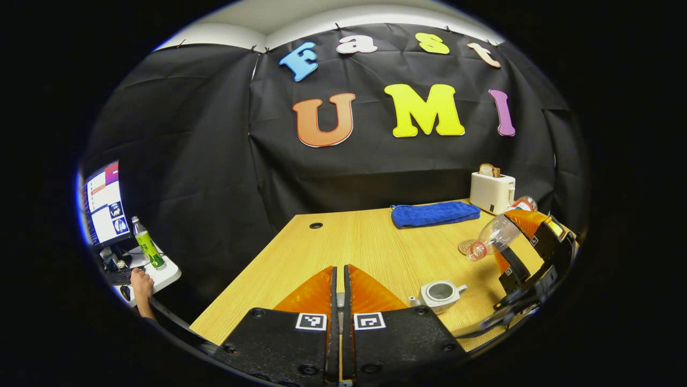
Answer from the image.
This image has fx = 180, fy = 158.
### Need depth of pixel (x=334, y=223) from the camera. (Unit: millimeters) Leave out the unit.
634

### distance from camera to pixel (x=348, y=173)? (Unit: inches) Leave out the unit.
28.1

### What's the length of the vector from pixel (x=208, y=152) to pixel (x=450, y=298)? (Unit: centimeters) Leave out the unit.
92.3

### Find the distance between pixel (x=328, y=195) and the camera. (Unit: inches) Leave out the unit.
30.3

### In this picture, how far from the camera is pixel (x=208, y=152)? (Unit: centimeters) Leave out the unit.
56.7

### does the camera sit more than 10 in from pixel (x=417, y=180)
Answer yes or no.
Yes.

